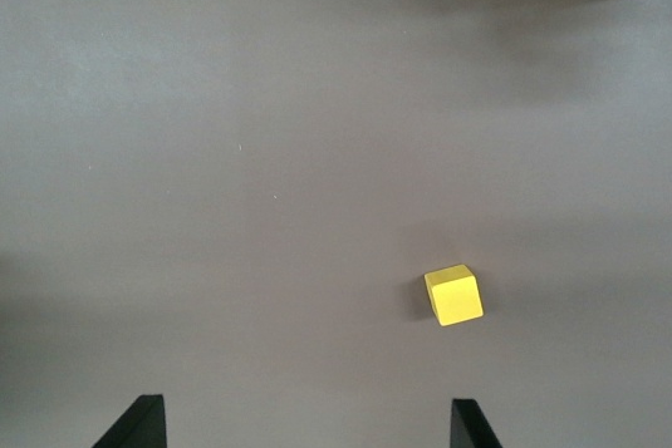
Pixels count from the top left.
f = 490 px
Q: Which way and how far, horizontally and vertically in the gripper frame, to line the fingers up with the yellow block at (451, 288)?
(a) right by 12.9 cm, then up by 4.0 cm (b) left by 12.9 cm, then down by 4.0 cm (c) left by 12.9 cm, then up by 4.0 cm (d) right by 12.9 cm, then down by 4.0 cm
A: (d) right by 12.9 cm, then down by 4.0 cm
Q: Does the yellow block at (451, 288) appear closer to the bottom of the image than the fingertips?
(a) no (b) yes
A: (a) no
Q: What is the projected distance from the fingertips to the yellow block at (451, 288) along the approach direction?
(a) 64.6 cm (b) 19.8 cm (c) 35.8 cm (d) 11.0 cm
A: (c) 35.8 cm
